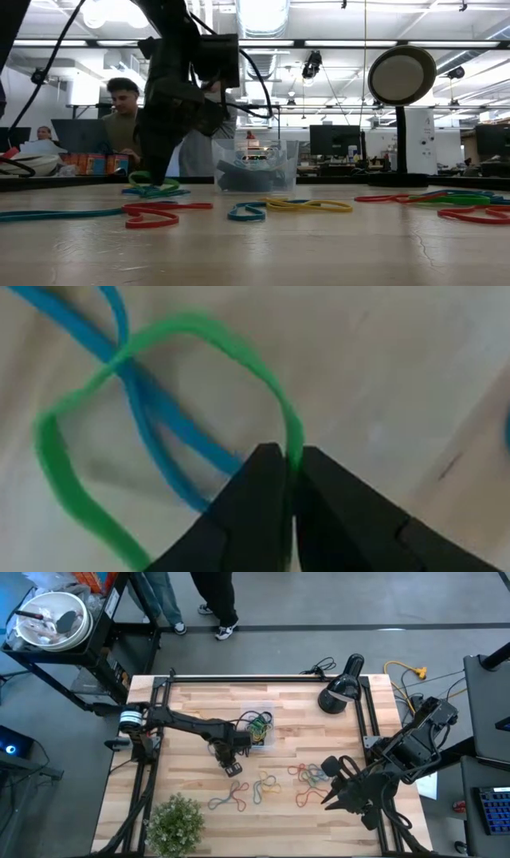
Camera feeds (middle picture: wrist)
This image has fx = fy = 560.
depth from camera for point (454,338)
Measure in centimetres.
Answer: 12.7
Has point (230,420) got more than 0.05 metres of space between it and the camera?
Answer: yes
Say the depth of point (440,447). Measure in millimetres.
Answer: 143
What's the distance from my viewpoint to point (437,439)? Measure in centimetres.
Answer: 14.1
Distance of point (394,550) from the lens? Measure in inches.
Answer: 2.7
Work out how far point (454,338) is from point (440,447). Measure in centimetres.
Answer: 3.0
